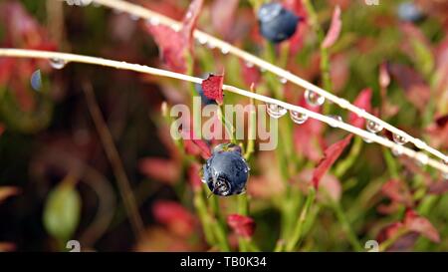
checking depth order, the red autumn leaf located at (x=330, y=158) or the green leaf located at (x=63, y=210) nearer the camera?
It's the red autumn leaf.
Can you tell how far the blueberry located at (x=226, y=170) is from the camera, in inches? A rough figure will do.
The blueberry located at (x=226, y=170) sits about 5in away.
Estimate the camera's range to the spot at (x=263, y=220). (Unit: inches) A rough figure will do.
Looks like 8in.
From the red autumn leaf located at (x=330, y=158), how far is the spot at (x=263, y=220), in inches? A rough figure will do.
Straight line: 2in.
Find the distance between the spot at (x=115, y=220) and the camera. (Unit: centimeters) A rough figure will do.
Looks like 22cm.
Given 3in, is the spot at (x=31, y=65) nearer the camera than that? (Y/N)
N.
